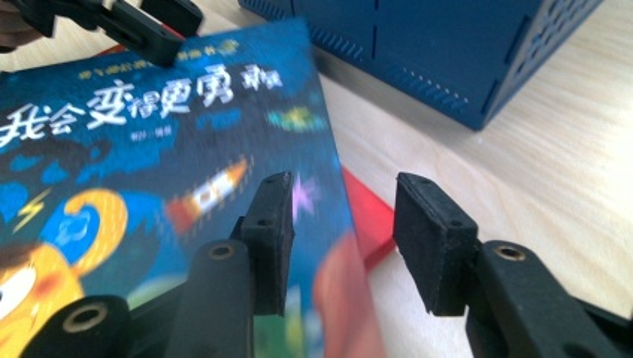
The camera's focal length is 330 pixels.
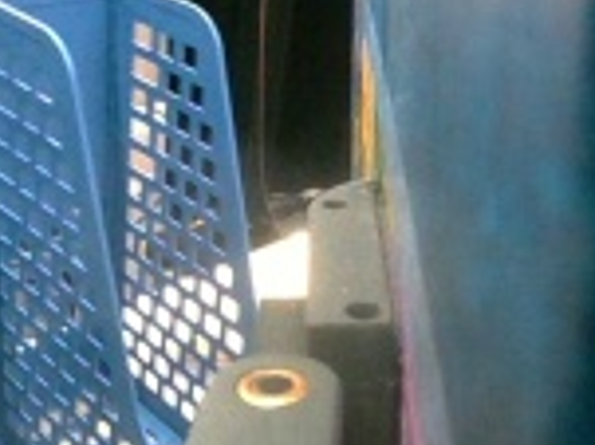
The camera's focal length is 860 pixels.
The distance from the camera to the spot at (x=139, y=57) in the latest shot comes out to 46 cm.
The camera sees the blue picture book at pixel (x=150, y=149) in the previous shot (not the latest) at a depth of 16 cm.
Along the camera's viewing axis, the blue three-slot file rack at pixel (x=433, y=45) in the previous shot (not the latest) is 19 cm out.
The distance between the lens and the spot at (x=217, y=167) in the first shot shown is 15 cm.
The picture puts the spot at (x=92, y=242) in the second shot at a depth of 39 cm.
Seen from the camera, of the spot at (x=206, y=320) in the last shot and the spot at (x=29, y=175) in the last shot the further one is the spot at (x=206, y=320) in the last shot.
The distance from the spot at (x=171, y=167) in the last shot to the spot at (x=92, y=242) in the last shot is 10 cm.
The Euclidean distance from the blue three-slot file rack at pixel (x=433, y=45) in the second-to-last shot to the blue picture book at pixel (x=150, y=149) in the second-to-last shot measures 16 cm.
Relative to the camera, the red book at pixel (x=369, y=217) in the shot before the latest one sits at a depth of 15 cm.
